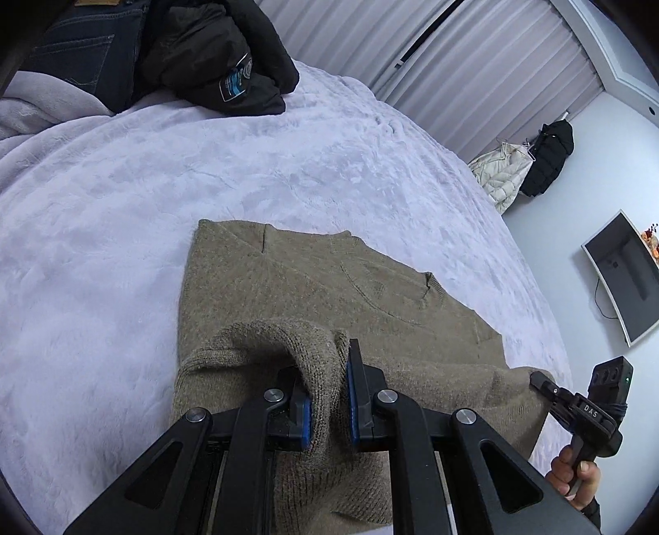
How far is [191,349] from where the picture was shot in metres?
0.14

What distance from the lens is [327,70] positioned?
3.869 feet

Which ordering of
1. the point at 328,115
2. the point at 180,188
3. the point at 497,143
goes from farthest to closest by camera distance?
the point at 497,143 > the point at 328,115 > the point at 180,188

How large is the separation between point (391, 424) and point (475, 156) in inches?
84.68

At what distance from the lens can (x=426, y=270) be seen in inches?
13.96

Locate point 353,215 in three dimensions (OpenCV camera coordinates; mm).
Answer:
(29, -87, 328)

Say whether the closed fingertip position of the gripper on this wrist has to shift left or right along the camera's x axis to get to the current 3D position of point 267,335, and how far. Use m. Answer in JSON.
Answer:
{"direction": "left", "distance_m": 0.027}

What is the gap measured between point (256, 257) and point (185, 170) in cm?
14.6

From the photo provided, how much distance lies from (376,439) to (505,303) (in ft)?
1.74

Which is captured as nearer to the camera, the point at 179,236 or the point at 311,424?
the point at 311,424

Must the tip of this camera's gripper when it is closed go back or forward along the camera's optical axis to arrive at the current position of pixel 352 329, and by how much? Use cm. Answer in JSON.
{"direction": "forward", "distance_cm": 9.1}

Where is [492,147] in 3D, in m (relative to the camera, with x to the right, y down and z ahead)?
(1.266, -1.055, 1.507)

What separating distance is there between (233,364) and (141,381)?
0.243 ft

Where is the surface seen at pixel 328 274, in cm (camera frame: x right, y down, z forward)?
(-0.4, -0.6, 24.1)

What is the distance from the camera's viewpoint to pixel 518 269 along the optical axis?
2.143 feet

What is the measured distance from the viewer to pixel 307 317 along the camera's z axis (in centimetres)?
20.3

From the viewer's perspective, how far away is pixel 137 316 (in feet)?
0.45

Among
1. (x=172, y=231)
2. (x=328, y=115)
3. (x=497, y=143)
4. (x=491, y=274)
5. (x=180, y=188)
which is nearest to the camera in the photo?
(x=172, y=231)

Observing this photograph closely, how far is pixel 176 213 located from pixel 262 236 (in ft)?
0.28

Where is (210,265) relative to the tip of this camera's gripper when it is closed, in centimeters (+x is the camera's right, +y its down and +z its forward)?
(-9.3, -4.7, 4.8)

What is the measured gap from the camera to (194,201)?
216mm

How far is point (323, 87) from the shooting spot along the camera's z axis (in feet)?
2.39

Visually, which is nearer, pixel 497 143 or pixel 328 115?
pixel 328 115

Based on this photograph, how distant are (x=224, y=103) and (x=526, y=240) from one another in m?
2.01

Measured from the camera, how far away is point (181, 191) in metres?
0.21

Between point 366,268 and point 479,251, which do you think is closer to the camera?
point 366,268

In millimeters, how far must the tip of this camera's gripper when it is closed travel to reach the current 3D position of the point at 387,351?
117
